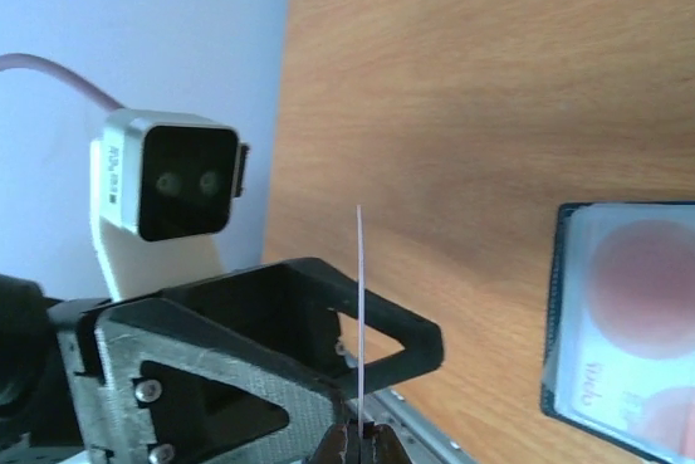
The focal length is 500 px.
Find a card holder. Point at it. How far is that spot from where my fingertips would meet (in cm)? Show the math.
Where the fingertips would meet: at (360, 449), depth ≈ 9.5 cm
Card holder: at (655, 333), depth ≈ 18.6 cm
Forward = object depth - fingertip depth = 18.6 - 9.5 = 9.1 cm
Right of the fingertips ≈ 11.3 cm
Down from the fingertips ≈ -1.1 cm
Distance = √(forward² + right² + down²) = √(9.1² + 11.3² + (-1.1)²) = 14.6 cm
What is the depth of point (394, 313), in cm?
17.7
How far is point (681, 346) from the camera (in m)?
0.18
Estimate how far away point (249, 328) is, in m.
0.20
